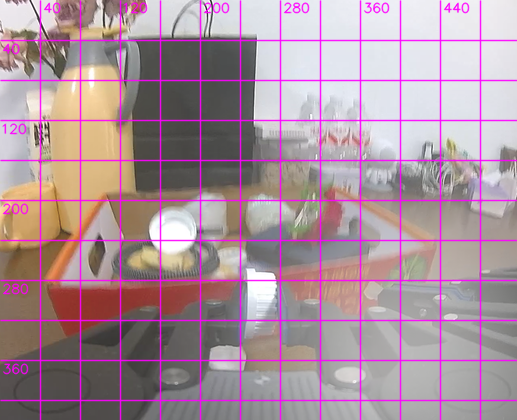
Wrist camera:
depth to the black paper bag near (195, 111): 532mm.
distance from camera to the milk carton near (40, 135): 407mm.
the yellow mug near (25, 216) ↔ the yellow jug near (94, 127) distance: 161mm.
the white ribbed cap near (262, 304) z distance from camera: 135mm.
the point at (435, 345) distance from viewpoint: 64mm.
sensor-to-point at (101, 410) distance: 43mm.
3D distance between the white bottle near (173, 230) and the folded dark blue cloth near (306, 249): 121mm.
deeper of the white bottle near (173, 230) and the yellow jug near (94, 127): The yellow jug.
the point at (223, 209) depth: 386mm.
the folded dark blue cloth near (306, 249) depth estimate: 272mm.
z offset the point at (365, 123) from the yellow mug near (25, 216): 368mm.
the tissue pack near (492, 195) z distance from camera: 574mm.
